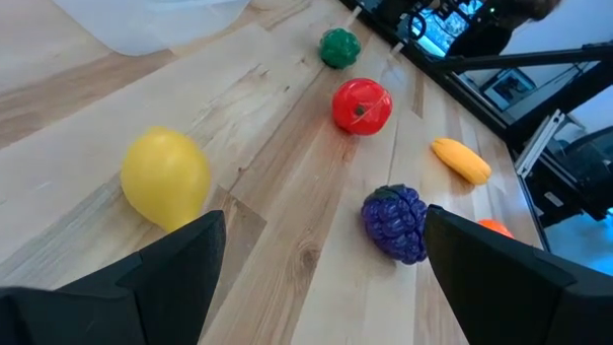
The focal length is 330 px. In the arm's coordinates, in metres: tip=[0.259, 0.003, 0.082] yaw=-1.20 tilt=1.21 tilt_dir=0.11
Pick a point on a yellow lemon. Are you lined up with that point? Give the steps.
Yellow lemon: pixel (165, 166)
Spot straight below the gripper: (209, 313)
Offset right in the image ≈ -0.048 m
Offset up in the image ≈ 0.044 m
Image right, in the arm's axes = (cos(yaw), sin(yaw)) = (cos(-1.20), sin(-1.20)) = (0.362, -0.932)
Image up, in the arm's axes = (-sin(yaw), cos(yaw)) = (0.932, 0.362)
Move = offset right × image right + offset up × image up = -0.048 × (0.362, -0.932) + 0.044 × (0.932, 0.362) = (0.024, 0.061) m
Goal = tip + move = (0.259, 0.003) + (0.024, 0.061) = (0.283, 0.064) m
Length of the move = √(0.024² + 0.061²) = 0.066 m
Lined up (within 0.02 m)? 0.066 ≥ 0.02, so no
